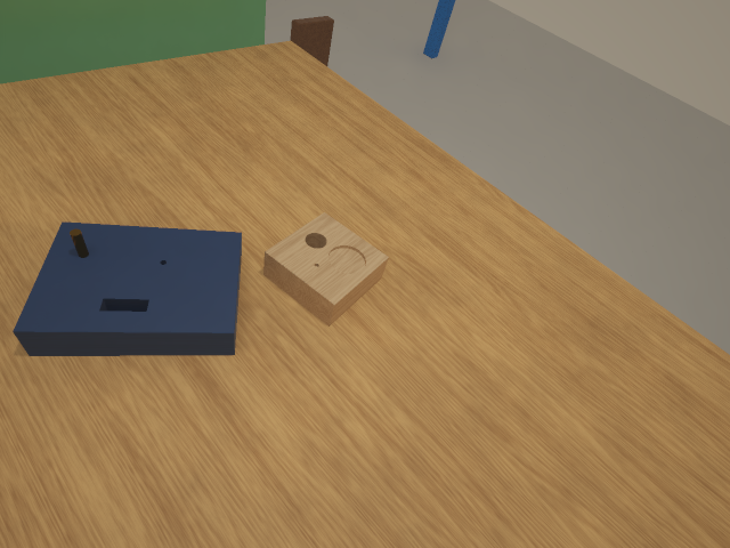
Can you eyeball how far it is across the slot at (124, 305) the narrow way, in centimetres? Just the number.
1.2
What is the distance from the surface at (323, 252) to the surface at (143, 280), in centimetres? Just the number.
16.4
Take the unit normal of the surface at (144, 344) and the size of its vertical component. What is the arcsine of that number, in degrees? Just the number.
0
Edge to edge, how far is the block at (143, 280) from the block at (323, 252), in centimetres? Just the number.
2.3
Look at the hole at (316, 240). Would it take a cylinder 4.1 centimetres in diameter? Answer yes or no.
No
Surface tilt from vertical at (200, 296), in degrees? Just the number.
90
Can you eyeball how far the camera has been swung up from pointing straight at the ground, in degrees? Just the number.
43
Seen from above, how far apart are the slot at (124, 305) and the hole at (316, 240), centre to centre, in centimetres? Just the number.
18.3
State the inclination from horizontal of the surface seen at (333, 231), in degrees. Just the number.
0
